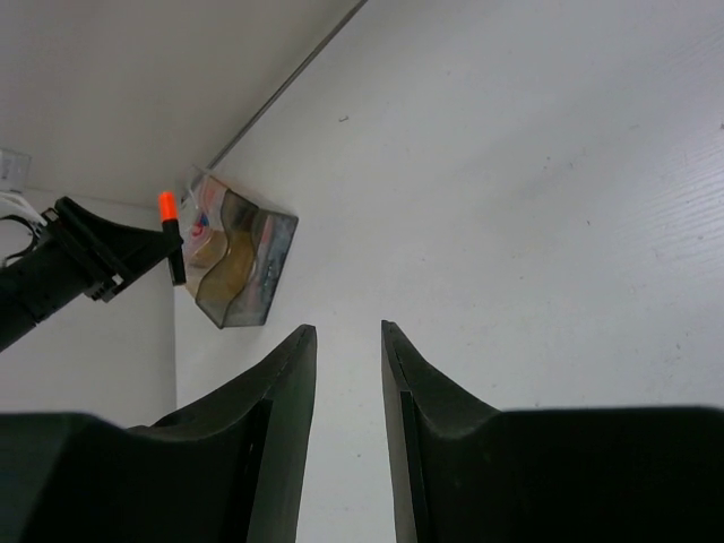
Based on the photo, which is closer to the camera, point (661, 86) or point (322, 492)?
point (661, 86)

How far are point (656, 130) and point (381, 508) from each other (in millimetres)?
366

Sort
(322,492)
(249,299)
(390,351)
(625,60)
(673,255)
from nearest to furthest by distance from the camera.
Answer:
(390,351) < (673,255) < (625,60) < (322,492) < (249,299)

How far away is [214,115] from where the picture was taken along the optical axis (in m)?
0.68

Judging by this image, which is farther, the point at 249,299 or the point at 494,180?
the point at 249,299

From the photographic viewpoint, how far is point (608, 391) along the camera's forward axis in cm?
27.6

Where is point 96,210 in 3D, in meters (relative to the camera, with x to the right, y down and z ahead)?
(-0.505, -0.121, 0.838)

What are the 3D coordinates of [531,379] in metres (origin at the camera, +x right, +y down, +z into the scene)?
(0.118, 0.074, 0.314)

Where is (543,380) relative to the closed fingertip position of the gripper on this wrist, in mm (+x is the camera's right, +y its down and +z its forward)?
(129, 54, 158)

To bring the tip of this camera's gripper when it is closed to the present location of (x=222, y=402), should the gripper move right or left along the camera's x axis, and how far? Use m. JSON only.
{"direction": "left", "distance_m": 0.021}

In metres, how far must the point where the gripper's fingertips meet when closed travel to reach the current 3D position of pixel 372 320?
0.29

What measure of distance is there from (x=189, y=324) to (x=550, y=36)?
0.67 metres

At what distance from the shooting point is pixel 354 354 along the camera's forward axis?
452 mm

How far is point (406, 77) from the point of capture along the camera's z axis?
441mm

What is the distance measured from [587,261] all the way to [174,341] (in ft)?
2.52

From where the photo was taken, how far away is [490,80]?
14.46 inches

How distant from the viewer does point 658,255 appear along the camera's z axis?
26.4 cm

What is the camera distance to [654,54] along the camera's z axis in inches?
10.96

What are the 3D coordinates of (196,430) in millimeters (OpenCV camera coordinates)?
(-24, 22, 64)

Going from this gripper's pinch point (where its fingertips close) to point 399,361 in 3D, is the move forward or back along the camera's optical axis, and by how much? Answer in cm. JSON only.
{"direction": "back", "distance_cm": 4.3}

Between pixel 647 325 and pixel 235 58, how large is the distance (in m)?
0.56

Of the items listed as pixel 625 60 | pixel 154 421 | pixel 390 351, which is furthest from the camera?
pixel 154 421

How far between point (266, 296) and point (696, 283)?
0.44 m

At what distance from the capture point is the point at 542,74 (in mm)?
334

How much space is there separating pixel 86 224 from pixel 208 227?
0.809 ft

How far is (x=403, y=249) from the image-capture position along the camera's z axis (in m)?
0.42
